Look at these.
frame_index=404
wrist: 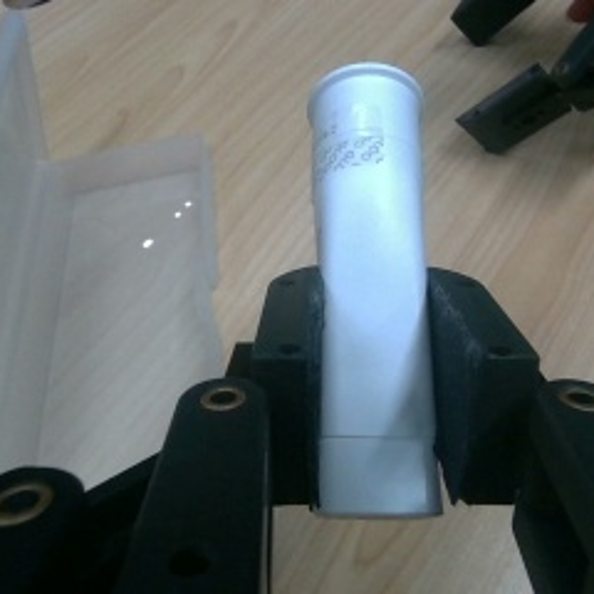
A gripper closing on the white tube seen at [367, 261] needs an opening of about 19 millimetres.
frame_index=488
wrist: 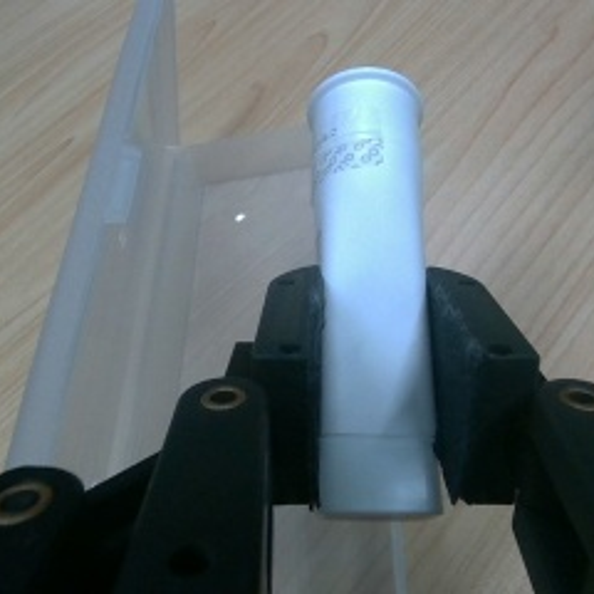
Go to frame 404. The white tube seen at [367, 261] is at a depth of 100 millimetres.
